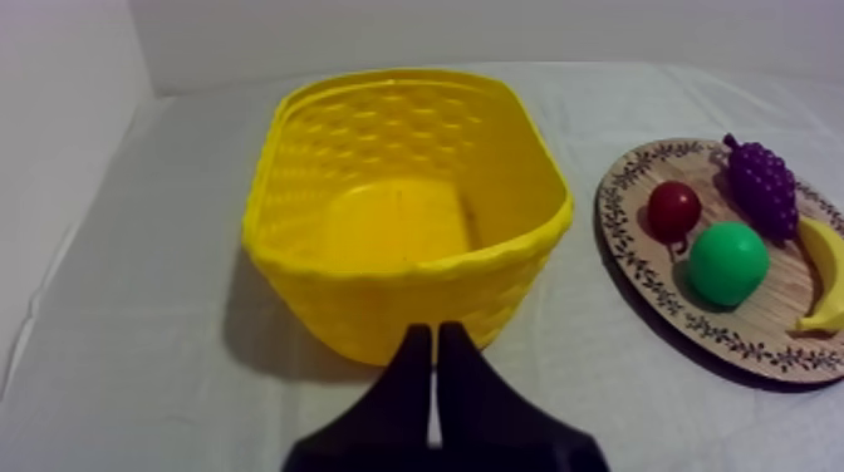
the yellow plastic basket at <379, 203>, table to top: 0.114 m.
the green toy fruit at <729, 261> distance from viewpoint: 0.311 m.
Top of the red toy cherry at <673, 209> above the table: 0.046 m.
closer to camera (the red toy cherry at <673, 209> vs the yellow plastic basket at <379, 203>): The red toy cherry.
